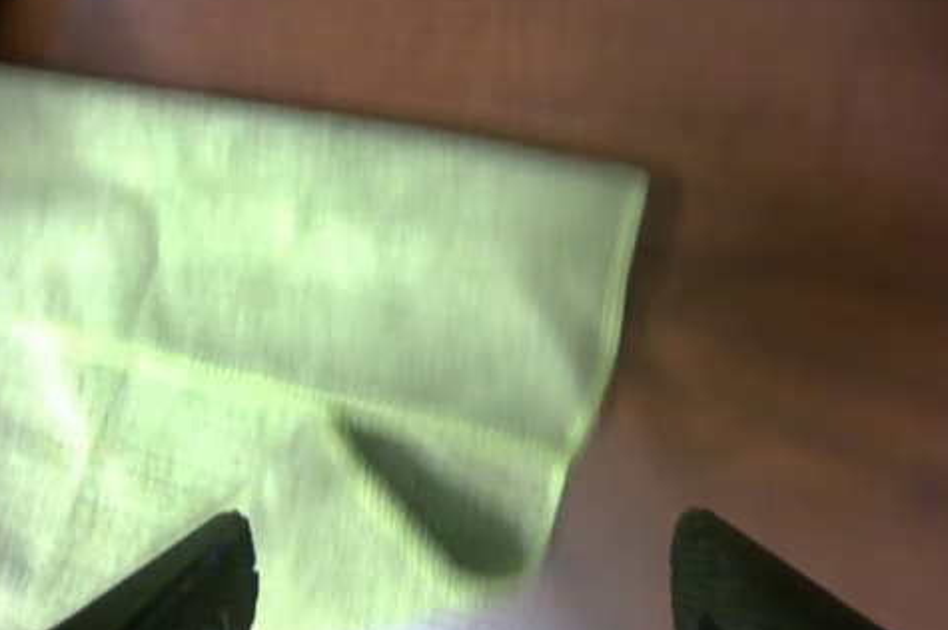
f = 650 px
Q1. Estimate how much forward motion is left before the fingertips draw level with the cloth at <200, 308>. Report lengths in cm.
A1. 12.9

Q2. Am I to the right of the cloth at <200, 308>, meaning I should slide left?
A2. yes

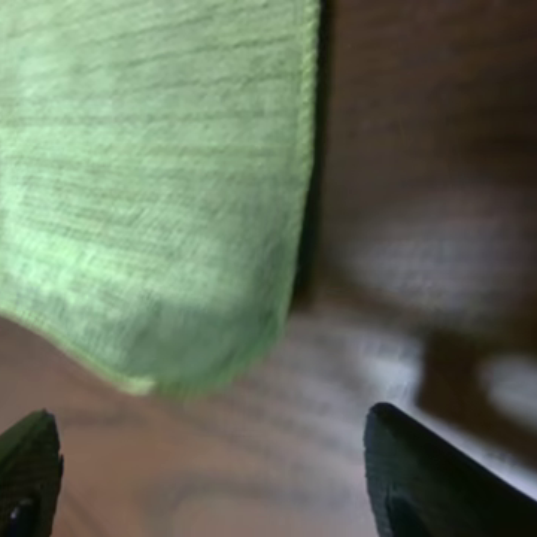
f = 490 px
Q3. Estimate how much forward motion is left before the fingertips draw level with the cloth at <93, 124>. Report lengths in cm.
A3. 8.3

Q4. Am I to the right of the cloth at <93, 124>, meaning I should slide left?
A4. yes

